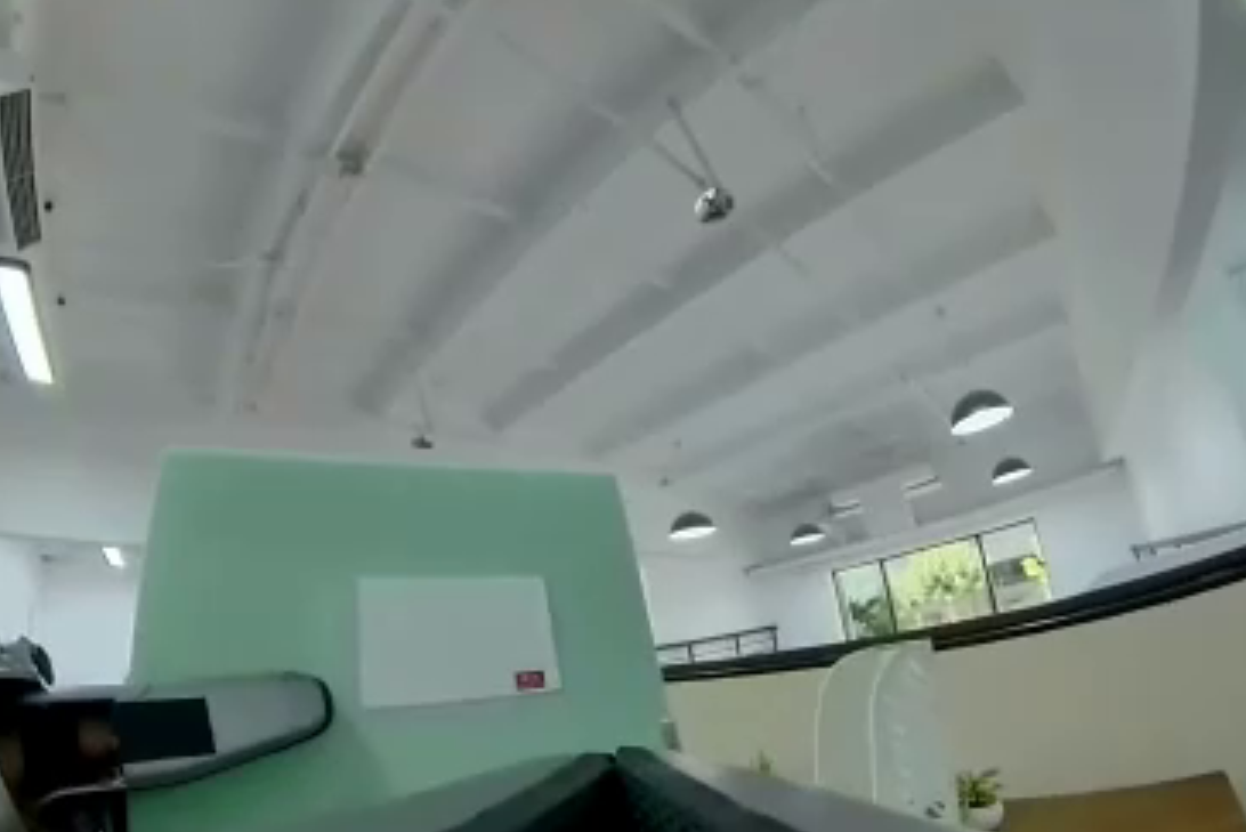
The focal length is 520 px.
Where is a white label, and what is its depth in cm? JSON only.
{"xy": [453, 645], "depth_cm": 22.3}
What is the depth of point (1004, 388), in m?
4.888
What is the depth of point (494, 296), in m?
3.308
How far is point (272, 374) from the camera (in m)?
3.475
